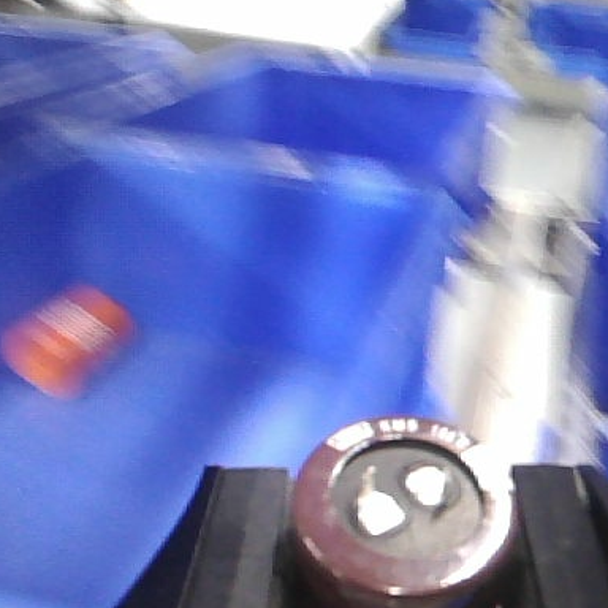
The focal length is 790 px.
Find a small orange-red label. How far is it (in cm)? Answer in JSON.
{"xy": [67, 339], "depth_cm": 59.5}
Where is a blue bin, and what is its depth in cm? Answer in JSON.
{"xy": [130, 429], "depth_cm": 55.6}
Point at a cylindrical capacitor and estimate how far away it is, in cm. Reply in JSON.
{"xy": [401, 512], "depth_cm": 10.0}
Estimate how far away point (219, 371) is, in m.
0.621
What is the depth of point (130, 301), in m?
0.658
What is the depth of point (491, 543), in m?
0.097
